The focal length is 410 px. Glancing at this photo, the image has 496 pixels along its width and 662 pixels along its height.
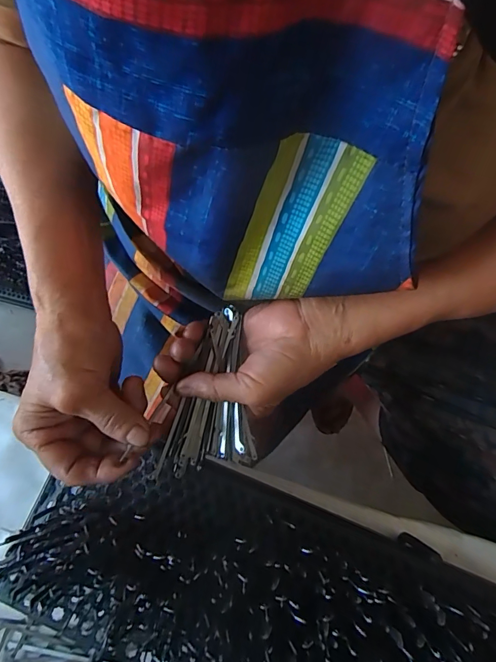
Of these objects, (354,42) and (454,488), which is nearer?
(354,42)

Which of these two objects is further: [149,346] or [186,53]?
[149,346]

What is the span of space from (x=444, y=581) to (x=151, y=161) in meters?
0.33

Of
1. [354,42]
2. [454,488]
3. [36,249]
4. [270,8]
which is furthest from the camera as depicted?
[454,488]

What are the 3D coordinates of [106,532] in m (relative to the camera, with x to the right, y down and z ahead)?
(-0.108, 0.153, 0.309)

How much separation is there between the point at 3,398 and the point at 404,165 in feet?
1.40

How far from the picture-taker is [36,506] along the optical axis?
1.030 ft

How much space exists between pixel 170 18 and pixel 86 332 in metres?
0.20

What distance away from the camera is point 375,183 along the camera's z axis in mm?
196

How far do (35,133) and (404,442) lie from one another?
44.6cm

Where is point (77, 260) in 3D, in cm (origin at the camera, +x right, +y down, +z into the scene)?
(-12.0, -4.9, 28.6)

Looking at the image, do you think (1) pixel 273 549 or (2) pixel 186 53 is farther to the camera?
(1) pixel 273 549

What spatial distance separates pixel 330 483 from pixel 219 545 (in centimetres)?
66.6

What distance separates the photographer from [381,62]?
158 millimetres

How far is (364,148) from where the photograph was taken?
7.38 inches

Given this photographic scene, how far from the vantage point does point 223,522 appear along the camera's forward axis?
0.31 m

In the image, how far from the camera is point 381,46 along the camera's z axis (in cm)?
15.4

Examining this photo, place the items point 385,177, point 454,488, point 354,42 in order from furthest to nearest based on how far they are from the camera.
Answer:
point 454,488, point 385,177, point 354,42

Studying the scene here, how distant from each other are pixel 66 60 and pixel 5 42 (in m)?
0.18

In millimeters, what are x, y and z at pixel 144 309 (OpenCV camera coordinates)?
(-106, -22, 415)

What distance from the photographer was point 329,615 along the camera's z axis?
0.25 meters

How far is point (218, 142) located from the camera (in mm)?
168

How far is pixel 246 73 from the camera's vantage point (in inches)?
5.71
